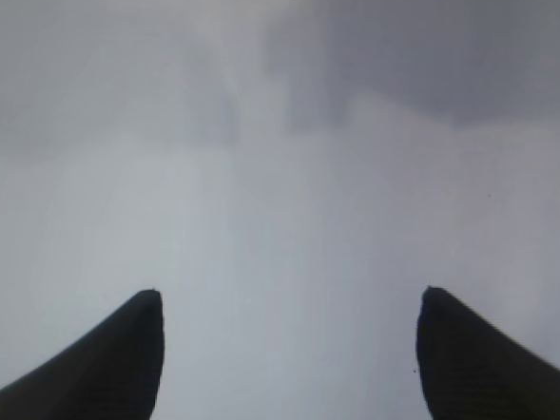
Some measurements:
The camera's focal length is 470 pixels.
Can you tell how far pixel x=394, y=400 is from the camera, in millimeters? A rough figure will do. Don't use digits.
Two hundred sixty-three millimetres.
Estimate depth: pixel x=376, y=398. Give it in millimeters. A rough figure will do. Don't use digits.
Two hundred sixty-two millimetres.
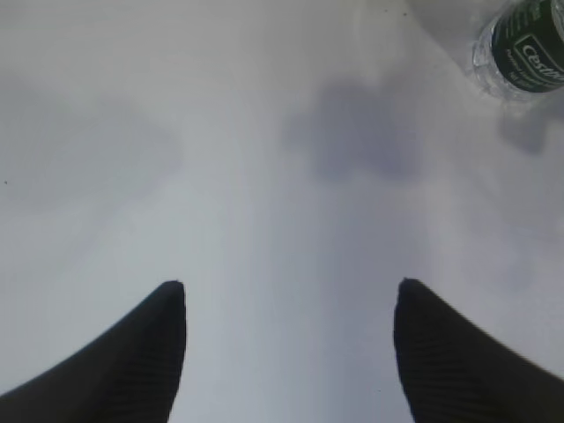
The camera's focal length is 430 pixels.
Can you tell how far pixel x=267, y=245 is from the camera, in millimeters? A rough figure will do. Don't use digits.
Two hundred eighty-three millimetres.
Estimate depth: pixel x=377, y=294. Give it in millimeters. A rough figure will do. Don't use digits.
Two hundred eighty-eight millimetres.
